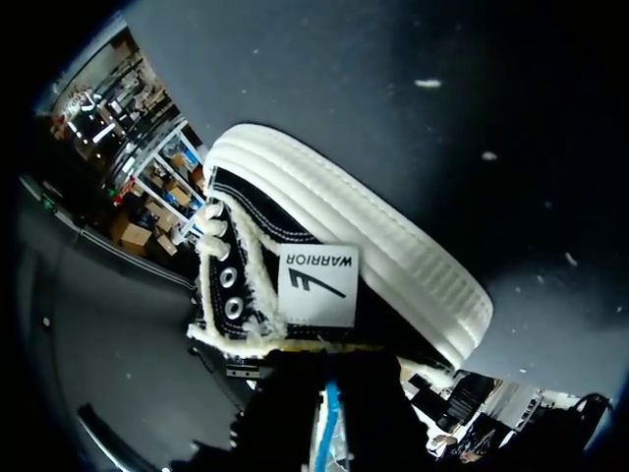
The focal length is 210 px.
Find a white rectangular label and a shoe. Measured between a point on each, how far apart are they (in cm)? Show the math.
White rectangular label: at (317, 277), depth ≈ 8.8 cm
Shoe: at (273, 192), depth ≈ 10.0 cm
Gap in the image plane ≈ 4.8 cm
Depth gap = 10.0 − 8.8 = 1.2 cm
Straight-line distance = √(gap in the image plane² + depth gap²) = √(4.8² + 1.2²) = 4.9 cm
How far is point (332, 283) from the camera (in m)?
0.09
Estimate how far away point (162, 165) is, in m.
1.73
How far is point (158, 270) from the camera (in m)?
2.92
